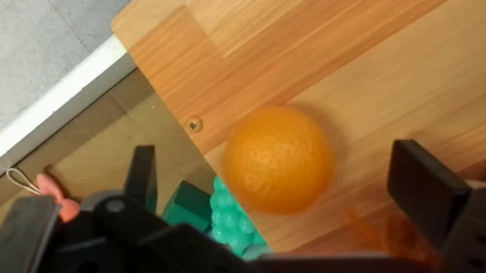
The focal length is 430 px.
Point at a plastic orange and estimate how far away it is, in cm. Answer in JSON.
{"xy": [278, 160], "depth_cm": 15.3}
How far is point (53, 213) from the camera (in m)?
0.108
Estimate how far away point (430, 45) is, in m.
0.156
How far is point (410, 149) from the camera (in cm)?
14.7
